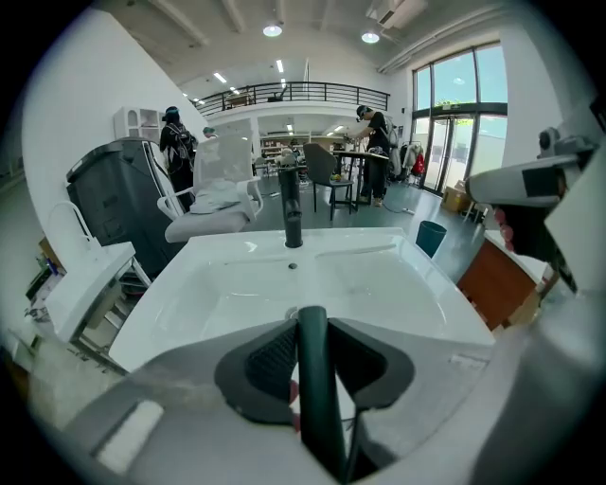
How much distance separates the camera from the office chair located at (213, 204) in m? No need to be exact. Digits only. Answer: 0.7
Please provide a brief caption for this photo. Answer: White washbasin in a spacious workshop
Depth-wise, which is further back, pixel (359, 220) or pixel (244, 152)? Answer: pixel (359, 220)
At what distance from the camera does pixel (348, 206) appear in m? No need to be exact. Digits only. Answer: 2.0
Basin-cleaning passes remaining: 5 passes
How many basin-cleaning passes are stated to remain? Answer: There are 5 passes remaining.
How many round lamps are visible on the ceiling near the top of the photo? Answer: Two round lamps
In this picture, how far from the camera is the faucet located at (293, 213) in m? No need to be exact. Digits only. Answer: 0.3
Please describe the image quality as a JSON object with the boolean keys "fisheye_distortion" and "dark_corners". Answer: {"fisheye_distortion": true, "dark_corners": true}
